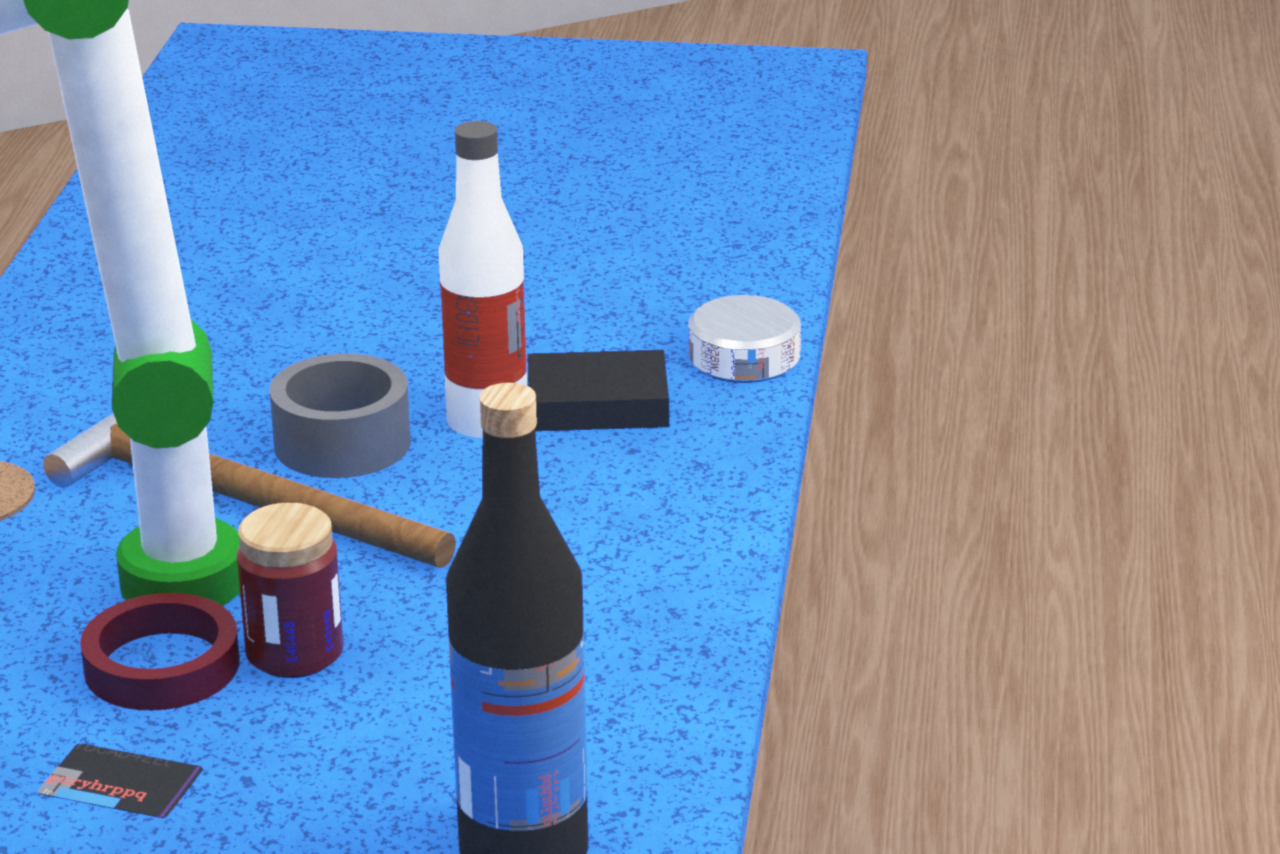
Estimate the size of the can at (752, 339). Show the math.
Real size ≈ 8.3 cm
Endpoints: (688, 339), (799, 339)
Apparent size = 799 - 688 = 111 px
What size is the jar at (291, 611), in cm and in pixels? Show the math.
Real size ≈ 11.1 cm
Endpoints: (282, 503), (297, 677)
Apparent size = √((297 - 282)² + (677 - 503)²) = 175 px
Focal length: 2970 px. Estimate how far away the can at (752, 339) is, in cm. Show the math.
Distance = focal length · real size / apparent size = 2970 · 8.3 / 111 = 222.1 cm
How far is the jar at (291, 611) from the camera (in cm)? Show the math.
Distance = focal length · real size / apparent size = 2970 · 11.1 / 175 = 188.4 cm
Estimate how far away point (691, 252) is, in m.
2.42
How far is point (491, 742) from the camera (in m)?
1.66
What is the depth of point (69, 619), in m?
1.95
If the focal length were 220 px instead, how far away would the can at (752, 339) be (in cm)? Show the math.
Distance = focal length · real size / apparent size = 220 · 8.3 / 111 = 16.5 cm
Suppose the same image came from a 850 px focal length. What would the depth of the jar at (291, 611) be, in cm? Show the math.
Distance = focal length · real size / apparent size = 850 · 11.1 / 175 = 53.9 cm
